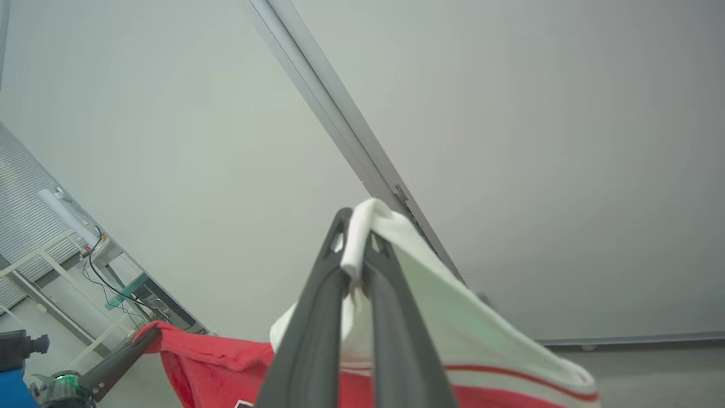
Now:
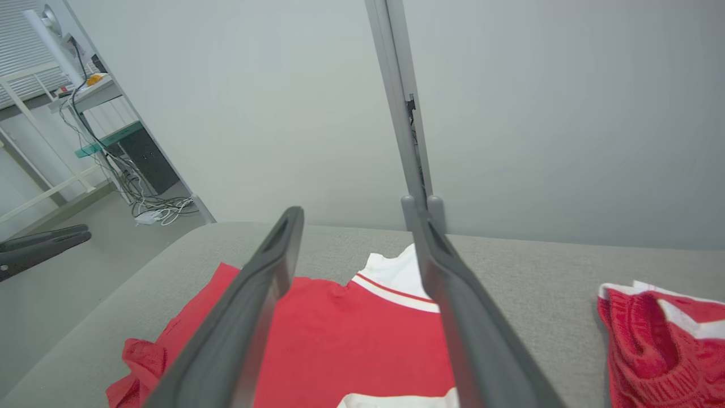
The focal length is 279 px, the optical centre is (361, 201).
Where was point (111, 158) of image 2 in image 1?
[141, 301]
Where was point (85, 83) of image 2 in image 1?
[99, 240]
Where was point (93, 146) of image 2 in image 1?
[121, 295]
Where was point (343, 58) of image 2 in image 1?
[312, 171]
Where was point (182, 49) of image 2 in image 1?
[161, 201]
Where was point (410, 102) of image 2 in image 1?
[399, 193]
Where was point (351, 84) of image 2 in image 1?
[329, 194]
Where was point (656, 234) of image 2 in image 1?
out of view
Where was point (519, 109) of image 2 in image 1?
[534, 170]
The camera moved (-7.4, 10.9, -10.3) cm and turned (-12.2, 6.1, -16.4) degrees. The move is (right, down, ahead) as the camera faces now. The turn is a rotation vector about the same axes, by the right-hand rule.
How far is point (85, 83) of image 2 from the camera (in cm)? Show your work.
Same point in image 1: (99, 240)
Lens distortion: too large to triangulate
Depth by eye ≈ 122.4 cm
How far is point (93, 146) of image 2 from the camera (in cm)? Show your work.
Same point in image 1: (121, 295)
Lens distortion: too large to triangulate
Depth by eye ≈ 159.2 cm
